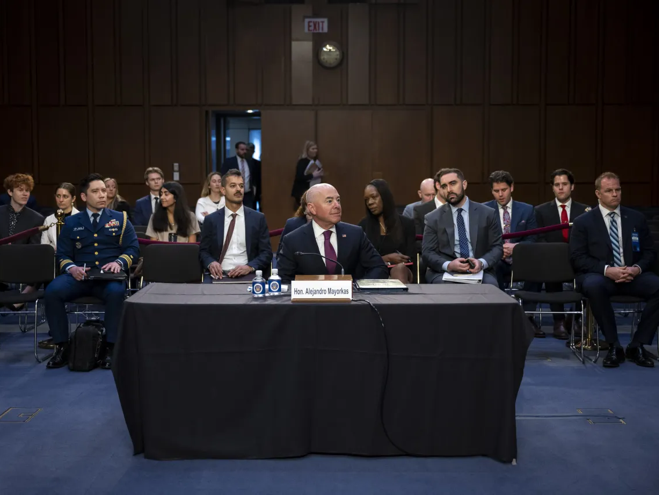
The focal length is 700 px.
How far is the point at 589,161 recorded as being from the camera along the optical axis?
12.4m

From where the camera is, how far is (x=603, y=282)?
517 cm

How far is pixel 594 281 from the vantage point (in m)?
5.20

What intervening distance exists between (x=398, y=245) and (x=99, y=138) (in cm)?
832

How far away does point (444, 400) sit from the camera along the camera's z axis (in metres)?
3.19

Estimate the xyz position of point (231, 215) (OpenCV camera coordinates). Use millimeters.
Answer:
(-761, -247, 5445)

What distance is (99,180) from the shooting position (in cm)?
541

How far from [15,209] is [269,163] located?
6.16m

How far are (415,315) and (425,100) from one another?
9.50 metres

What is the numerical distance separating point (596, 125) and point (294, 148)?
528cm

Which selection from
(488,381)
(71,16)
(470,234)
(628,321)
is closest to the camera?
(488,381)

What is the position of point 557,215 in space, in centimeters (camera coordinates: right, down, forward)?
(205, -29, 635)

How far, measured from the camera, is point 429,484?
117 inches

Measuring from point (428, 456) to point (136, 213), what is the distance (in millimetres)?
5355

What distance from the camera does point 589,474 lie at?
122 inches

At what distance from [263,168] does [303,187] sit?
0.95 metres

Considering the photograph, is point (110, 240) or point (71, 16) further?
point (71, 16)

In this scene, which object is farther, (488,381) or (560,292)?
(560,292)

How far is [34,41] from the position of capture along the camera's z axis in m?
11.9

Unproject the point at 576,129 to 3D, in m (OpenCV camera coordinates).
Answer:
(4.30, -2.05, 12.30)

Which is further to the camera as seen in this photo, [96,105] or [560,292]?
[96,105]

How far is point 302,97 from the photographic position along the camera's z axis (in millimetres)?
12033

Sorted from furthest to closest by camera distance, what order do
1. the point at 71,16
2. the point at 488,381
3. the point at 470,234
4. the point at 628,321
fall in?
the point at 71,16
the point at 628,321
the point at 470,234
the point at 488,381
